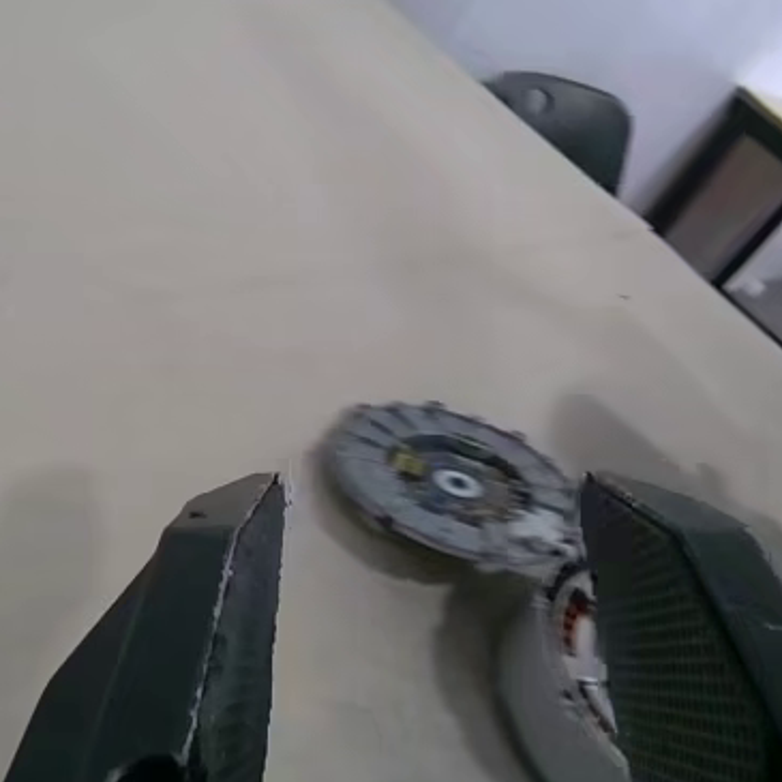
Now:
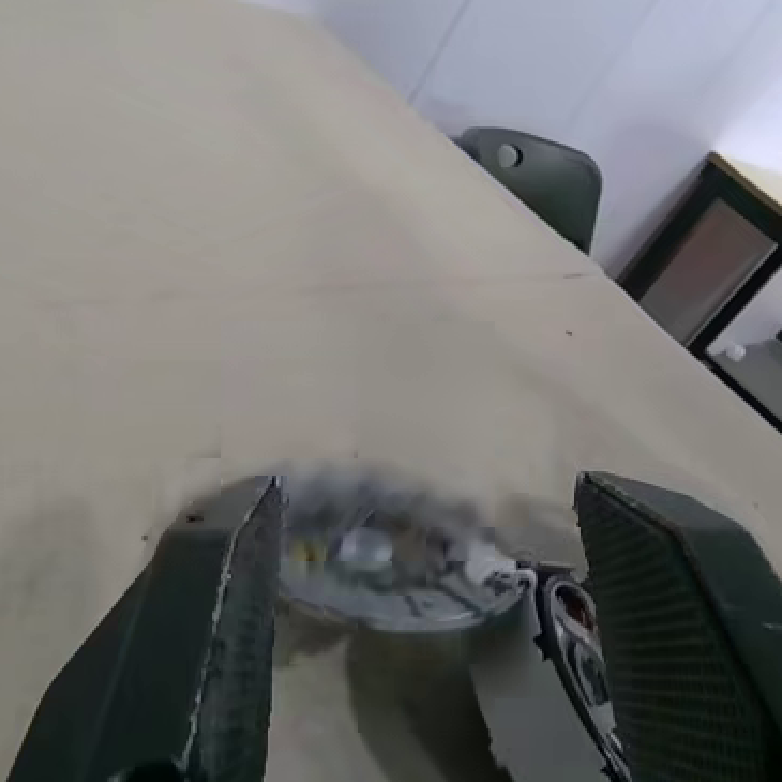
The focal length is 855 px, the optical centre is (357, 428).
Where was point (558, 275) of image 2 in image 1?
[607, 227]
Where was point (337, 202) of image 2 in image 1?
[394, 163]
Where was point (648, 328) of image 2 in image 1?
[696, 278]
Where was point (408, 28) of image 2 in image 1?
out of view
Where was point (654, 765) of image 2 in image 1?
on the gripper
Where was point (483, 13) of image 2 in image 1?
out of view
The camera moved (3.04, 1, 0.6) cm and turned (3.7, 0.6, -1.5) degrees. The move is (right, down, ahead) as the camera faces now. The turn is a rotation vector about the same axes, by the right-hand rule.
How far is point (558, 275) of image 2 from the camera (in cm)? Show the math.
Match in image 1: (607, 227)
Lens distortion: small
Corrected for the turn = (607, 227) rotated by (-3.7, -0.6, 1.5) degrees = (599, 291)
Shift in x = 599 - 558 = 41 px
Pixels from centre = 599 - 357 = 242 px
Depth = (focal length * move right - pixels from centre * move ahead) / shift = (855 * 3.04 - 242 * 0.6) / 41 = (2599.2 - 145.2) / 41 = 2454 / 41 = 59.9 cm
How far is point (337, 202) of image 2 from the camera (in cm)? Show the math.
Match in image 1: (394, 163)
Lens distortion: small
Corrected for the turn = (394, 163) rotated by (-3.7, -0.6, 1.5) degrees = (391, 223)
Shift in x = 391 - 337 = 54 px
Pixels from centre = 391 - 357 = 34 px
Depth = (focal length * move right - pixels from centre * move ahead) / shift = (855 * 3.04 - 34 * 0.6) / 54 = (2599.2 - 20.4) / 54 = 2578.8 / 54 = 47.8 cm
